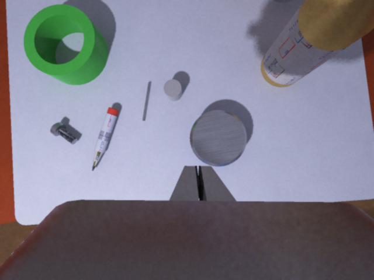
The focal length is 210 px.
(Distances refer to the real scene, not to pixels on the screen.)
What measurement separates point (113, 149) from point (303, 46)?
0.302 m

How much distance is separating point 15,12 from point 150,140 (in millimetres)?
330

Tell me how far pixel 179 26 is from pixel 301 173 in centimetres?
31.6

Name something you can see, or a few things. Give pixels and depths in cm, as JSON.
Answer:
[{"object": "cylinder", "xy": [173, 90], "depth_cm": 32.5}, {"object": "bolt", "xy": [62, 131], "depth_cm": 34.1}, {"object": "marker", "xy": [104, 135], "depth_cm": 33.8}, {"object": "bottle", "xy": [315, 37], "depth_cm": 21.0}, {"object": "can", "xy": [218, 138], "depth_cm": 31.2}]

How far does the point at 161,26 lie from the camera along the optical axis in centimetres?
36.0

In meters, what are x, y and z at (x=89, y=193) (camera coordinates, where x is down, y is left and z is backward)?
(0.089, 0.161, -0.351)

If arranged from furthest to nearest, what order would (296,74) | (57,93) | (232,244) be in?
(57,93), (296,74), (232,244)

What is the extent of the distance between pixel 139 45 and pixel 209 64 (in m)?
0.123

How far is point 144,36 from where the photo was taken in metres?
0.360

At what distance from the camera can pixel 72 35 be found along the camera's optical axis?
36.5 centimetres

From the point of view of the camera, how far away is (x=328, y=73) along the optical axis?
34.5 cm

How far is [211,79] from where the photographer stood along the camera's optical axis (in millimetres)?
352

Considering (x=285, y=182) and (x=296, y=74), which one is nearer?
(x=296, y=74)

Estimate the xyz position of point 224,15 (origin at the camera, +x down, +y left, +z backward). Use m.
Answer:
(-0.210, -0.062, -0.356)

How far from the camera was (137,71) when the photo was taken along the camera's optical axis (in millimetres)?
358

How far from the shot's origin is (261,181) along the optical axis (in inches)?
13.41

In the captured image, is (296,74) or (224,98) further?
(224,98)

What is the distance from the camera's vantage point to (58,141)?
0.357m
